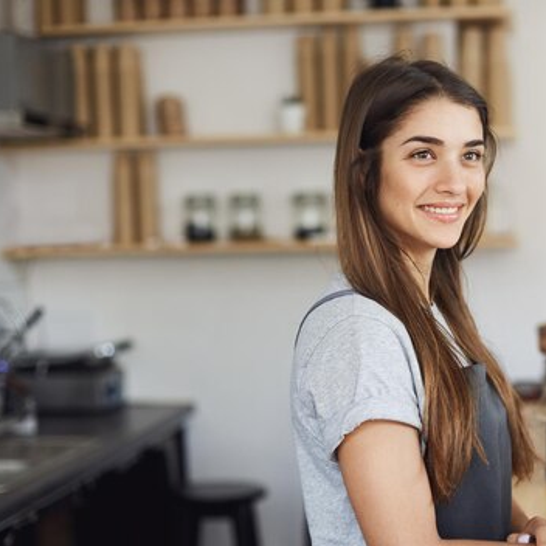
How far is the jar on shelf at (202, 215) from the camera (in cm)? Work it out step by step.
Edges: (200, 193), (200, 243)
True size ≈ 17.3 cm
Size in pixels = 243 − 193 = 50 px
Focal length ≈ 1240 px
Depth = focal length × true size / size in pixels = 1240 × 17.3 / 50 = 429.0 cm
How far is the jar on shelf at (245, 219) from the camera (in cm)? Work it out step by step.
Edges: (245, 192), (245, 241)
True size ≈ 16.9 cm
Size in pixels = 241 − 192 = 49 px
Depth = focal length × true size / size in pixels = 1240 × 16.9 / 49 = 427.7 cm
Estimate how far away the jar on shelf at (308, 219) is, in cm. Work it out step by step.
Edges: (310, 190), (310, 240)
True size ≈ 17.0 cm
Size in pixels = 240 − 190 = 50 px
Depth = focal length × true size / size in pixels = 1240 × 17.0 / 50 = 421.6 cm
